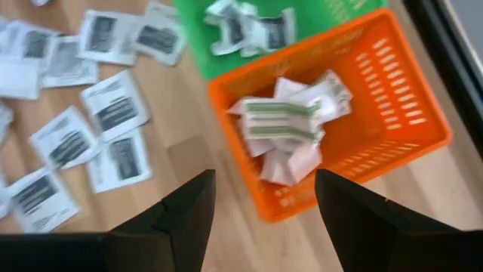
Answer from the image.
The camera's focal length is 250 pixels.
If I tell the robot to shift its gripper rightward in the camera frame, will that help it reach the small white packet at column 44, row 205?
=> No.
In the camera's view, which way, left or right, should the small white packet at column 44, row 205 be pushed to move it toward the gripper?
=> Right.
